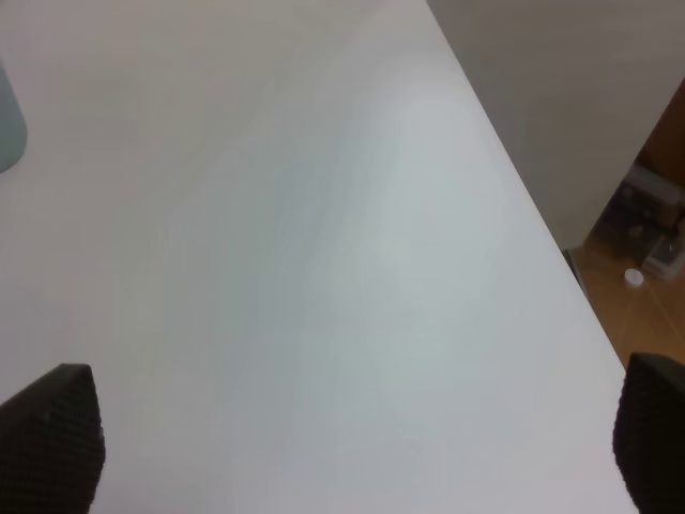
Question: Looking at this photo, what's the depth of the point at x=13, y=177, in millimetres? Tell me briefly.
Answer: Around 457 mm.

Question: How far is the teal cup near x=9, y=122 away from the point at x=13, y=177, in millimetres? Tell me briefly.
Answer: About 38 mm apart.

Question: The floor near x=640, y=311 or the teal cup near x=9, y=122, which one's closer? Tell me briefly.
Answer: Going with the teal cup.

